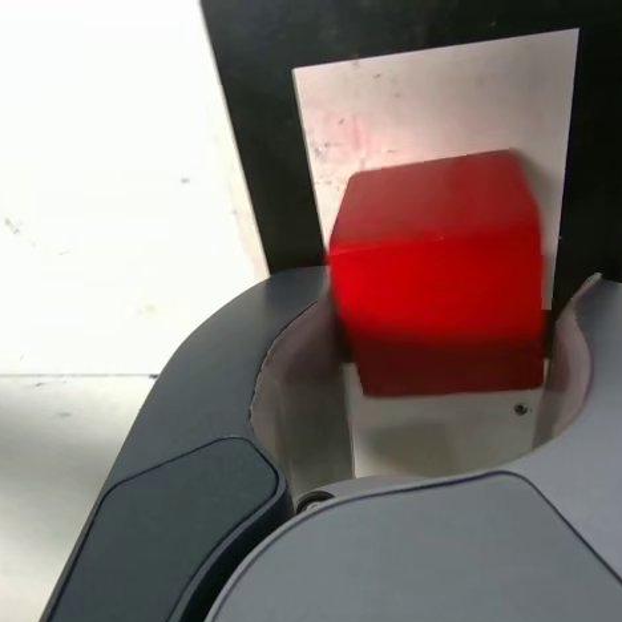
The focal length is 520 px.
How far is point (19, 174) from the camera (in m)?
0.146
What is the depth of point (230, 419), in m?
0.080
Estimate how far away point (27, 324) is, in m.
0.181
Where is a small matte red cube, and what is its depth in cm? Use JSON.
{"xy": [437, 253], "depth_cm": 9.4}
